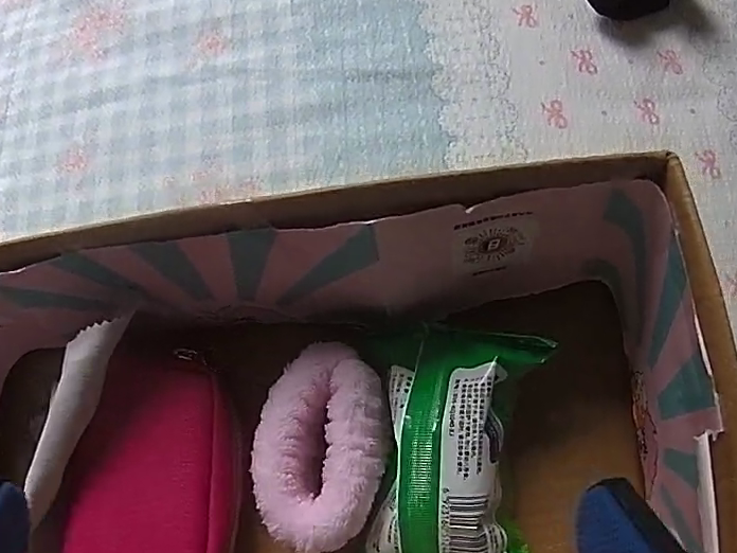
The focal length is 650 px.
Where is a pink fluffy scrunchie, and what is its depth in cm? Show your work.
Position in the image: (319, 444)
Edge pixels: (293, 549), (349, 347)
Apparent size = √((349 − 293)² + (549 − 347)²) = 210 px
Actual size ≈ 7.6 cm
Distance from the camera = focal length × actual size / apparent size = 650 × 7.6 / 210 = 23.5 cm
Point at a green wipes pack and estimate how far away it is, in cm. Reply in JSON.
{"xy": [451, 478], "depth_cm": 21.0}
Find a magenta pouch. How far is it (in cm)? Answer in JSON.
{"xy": [153, 498], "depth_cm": 23.8}
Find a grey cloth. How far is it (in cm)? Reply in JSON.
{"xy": [64, 412], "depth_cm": 22.8}
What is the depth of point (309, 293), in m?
0.25
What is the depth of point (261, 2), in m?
0.35
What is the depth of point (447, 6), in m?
0.32
